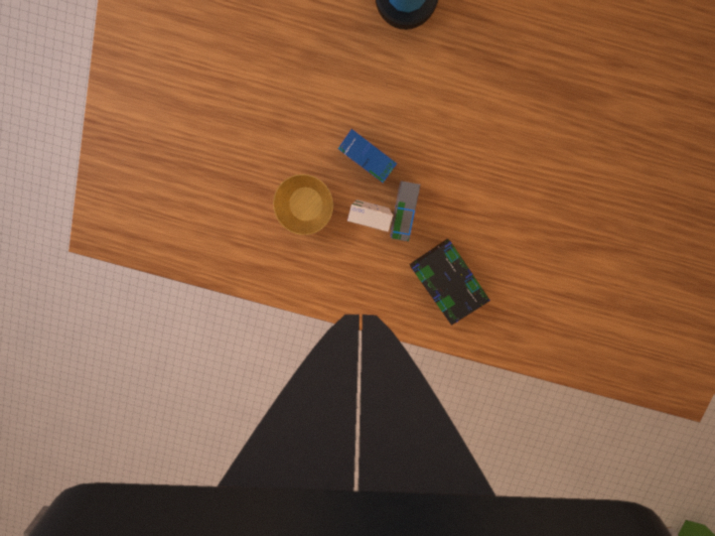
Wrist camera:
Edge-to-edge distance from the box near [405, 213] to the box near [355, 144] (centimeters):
2.0
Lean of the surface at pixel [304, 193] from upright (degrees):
88
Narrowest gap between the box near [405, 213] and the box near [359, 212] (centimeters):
1.0
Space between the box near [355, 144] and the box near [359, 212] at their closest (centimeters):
3.4
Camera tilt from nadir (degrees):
12
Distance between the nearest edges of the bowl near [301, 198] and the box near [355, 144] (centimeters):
5.2
